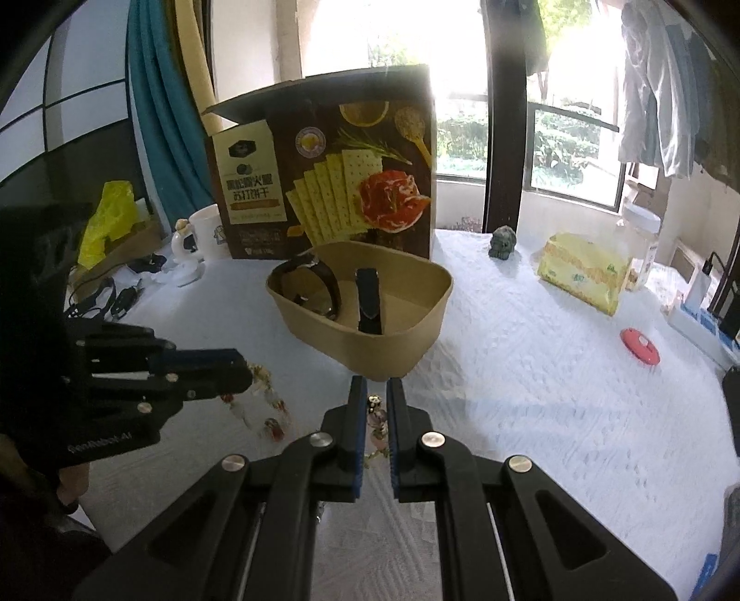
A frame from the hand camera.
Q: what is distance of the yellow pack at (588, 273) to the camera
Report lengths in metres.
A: 0.264 metres
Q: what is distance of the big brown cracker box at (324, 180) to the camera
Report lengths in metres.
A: 0.321 metres
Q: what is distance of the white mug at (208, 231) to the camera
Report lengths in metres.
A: 0.408 metres
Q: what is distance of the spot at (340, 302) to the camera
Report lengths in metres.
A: 0.281 metres
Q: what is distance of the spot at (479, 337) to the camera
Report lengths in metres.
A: 0.254 metres
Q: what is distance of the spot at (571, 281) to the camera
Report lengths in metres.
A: 0.281 metres
